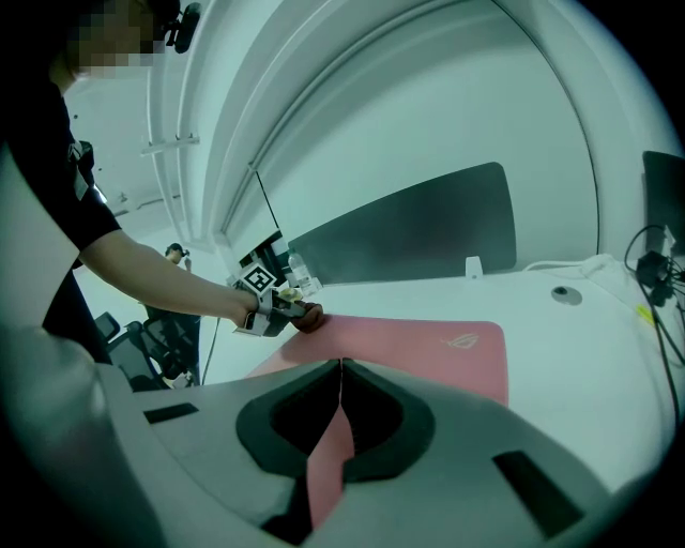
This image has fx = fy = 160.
### Tell me the distance between the camera and the cloth at (306, 316). (Unit: cm) No need to be exact.
42 cm

### Pixel (446, 376) is how far from the camera? (Unit: cm) No need to be exact.
17 cm

### I'm trying to figure out how much farther back pixel (362, 271) is than pixel (284, 377). Any idea? (Unit: cm) No need to be exact.
47 cm

